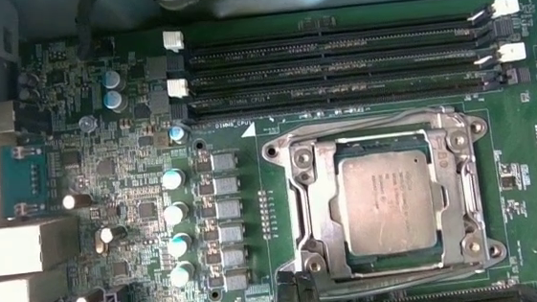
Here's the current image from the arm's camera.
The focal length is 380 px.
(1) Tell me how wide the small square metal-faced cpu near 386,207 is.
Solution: about 4.0 cm
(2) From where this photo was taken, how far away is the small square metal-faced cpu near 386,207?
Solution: about 16.1 cm
